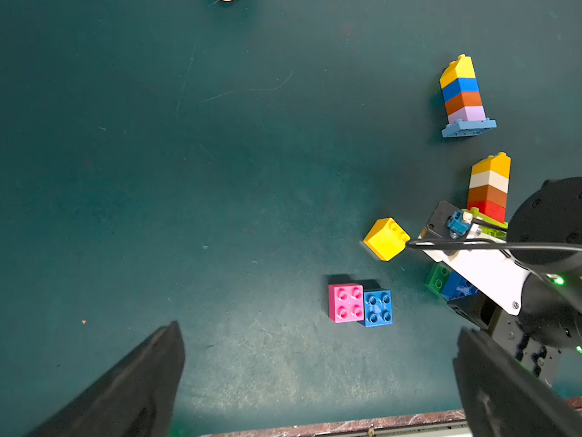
### Can the hand, opened 74 millimetres, get around the pink brick near (345, 297)? Write 1 for yes and 0 for no.
1

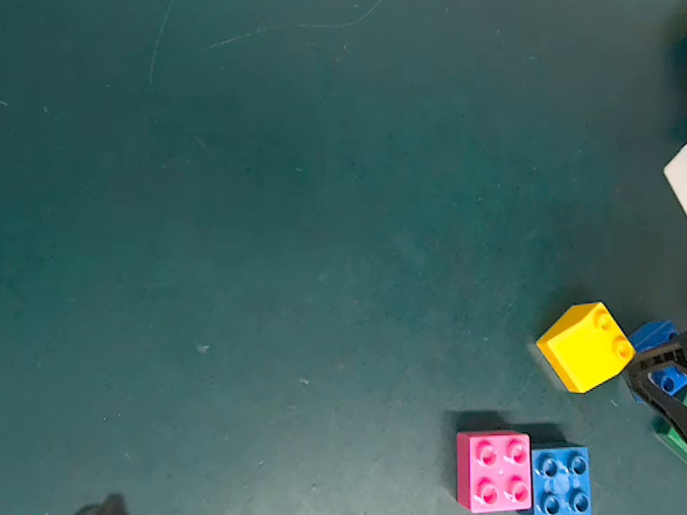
### Can the hand, opened 20 millimetres, get around the yellow brick near (586, 349)? Write 1 for yes and 0 for no.
0

